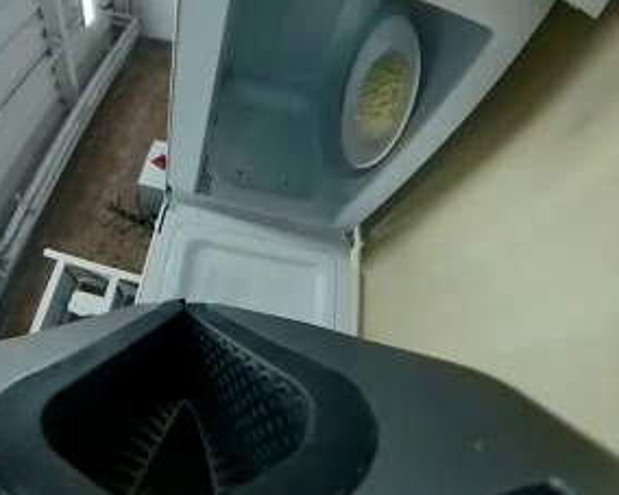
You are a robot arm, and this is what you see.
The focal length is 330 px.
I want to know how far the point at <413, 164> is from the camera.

It's 34.6 cm away.

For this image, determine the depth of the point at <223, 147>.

Estimated at 42.5 cm.

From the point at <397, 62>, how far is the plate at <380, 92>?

They're about 3.3 cm apart.

